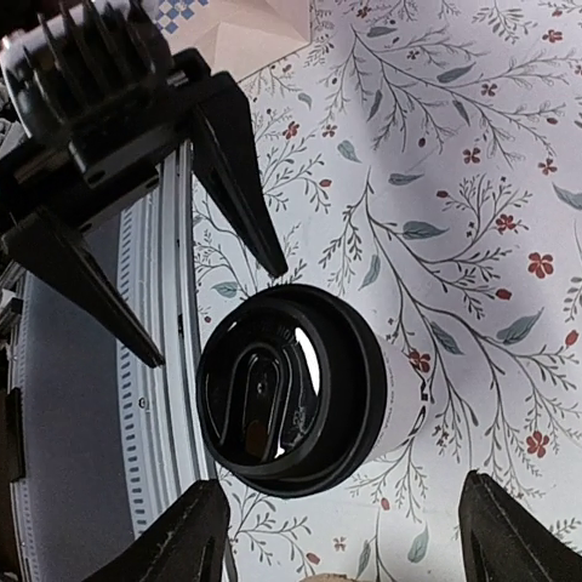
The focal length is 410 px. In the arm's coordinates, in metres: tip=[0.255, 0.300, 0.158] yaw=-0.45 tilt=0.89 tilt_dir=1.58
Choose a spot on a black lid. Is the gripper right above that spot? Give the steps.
Black lid: pixel (291, 375)
Going straight down, the gripper lands at: (466, 452)
Error right in the image ≈ -0.034 m
Error up in the image ≈ 0.037 m
Image right, in the arm's axes = (cos(yaw), sin(yaw)) = (cos(-0.45), sin(-0.45)) = (0.900, -0.435)
Image up, in the arm's axes = (-sin(yaw), cos(yaw)) = (0.435, 0.900)
Move = error right · image right + error up · image up = -0.034 · (0.900, -0.435) + 0.037 · (0.435, 0.900) = (-0.015, 0.048) m
New position = tip + move = (0.255, 0.300) + (-0.015, 0.048) = (0.240, 0.348) m
Distance to move = √((-0.015)² + 0.048²) = 0.050 m
Lined up (within 0.02 m)? 0.050 ≥ 0.02, so no
